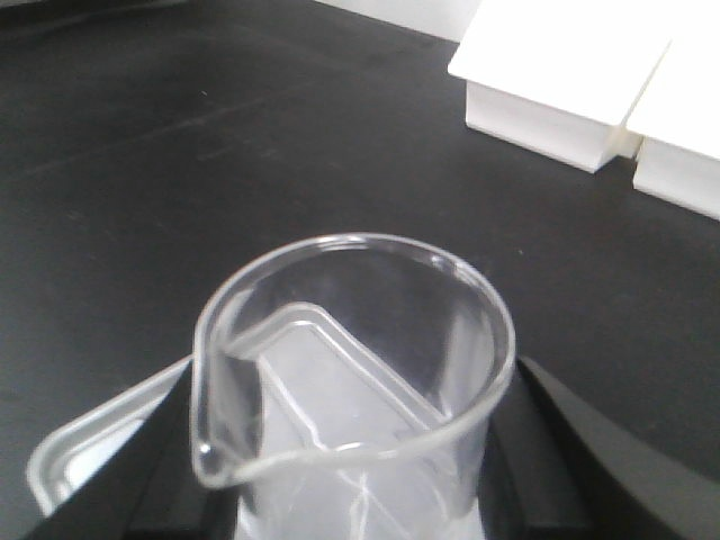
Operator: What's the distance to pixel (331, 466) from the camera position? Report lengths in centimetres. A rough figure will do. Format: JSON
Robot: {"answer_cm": 8}
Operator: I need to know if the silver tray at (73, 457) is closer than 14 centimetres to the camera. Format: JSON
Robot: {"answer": false}
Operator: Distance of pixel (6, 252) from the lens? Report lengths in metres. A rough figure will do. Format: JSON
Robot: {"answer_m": 0.35}
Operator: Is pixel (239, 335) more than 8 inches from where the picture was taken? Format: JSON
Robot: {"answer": false}
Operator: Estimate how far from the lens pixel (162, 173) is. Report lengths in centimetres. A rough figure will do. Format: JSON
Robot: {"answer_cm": 44}
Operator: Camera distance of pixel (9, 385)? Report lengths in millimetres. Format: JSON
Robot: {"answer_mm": 271}
